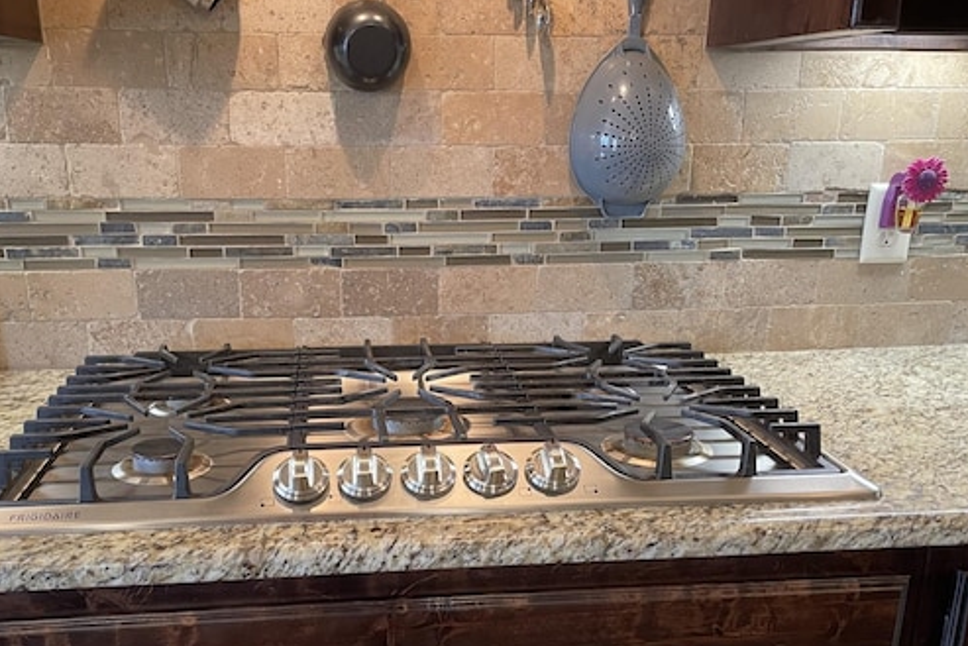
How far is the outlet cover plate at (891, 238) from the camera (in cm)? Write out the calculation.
Edge pixels: (889, 183), (878, 264)
Actual span: about 13.4 cm
Apparent span = sqrt((889 - 878)^2 + (264 - 183)^2) = 82 px
Focal length: about 930 px
Depth = focal length * actual span / apparent span = 930 * 13.4 / 82 = 152.0 cm
